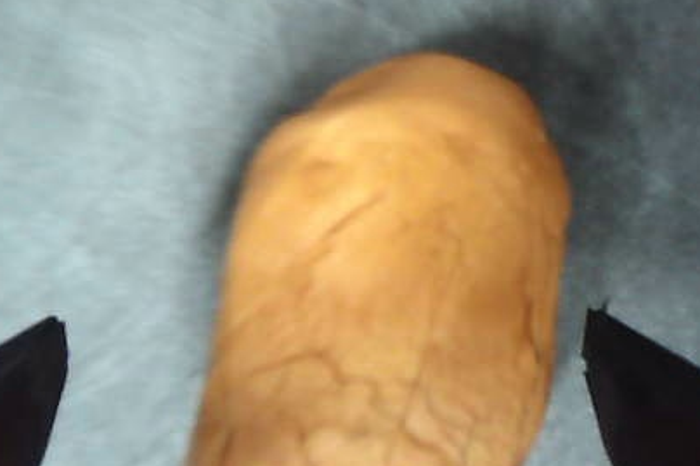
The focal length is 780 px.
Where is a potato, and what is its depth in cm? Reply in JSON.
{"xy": [387, 321], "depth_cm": 10.1}
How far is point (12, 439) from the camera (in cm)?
10.5
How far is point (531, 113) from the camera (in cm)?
11.5
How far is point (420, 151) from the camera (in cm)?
10.2
